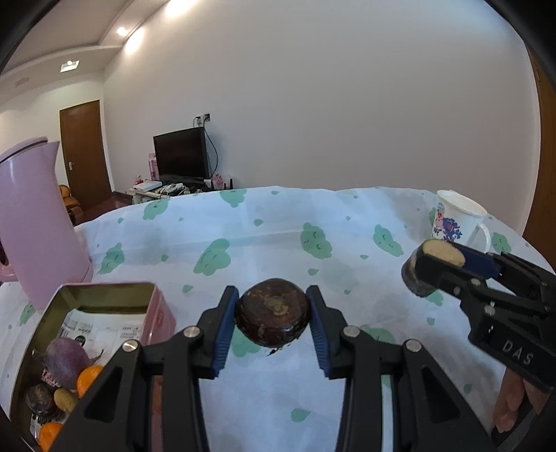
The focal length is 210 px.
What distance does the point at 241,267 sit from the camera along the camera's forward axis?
266mm

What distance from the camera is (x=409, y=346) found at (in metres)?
0.062

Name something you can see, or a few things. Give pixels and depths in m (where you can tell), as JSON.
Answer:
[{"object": "dark brown round fruit", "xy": [273, 315], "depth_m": 0.097}, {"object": "pink kettle", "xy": [38, 223]}, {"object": "pink metal tin", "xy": [104, 308], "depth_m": 0.173}, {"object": "purple fruit", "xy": [66, 362]}]

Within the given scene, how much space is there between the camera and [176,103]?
1.590 metres

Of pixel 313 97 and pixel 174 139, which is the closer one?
pixel 313 97

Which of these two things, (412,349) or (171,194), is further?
(171,194)

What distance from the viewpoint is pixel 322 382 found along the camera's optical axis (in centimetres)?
13.5

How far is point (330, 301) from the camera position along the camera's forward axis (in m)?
0.213

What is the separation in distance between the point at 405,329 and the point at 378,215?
0.212 metres

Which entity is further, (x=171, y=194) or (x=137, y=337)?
(x=171, y=194)

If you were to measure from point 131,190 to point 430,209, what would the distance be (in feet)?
8.250

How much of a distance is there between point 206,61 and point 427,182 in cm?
185.2

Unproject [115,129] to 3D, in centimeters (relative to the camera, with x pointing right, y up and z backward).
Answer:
(-255.0, 176.0, -239.9)

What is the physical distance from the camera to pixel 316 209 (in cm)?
32.8

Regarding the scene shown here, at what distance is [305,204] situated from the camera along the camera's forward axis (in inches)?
12.99

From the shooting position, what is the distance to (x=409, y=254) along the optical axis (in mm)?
279

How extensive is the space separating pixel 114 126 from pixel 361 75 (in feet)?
11.643

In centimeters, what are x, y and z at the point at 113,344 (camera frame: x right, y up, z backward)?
(-15.9, -10.6, -14.8)
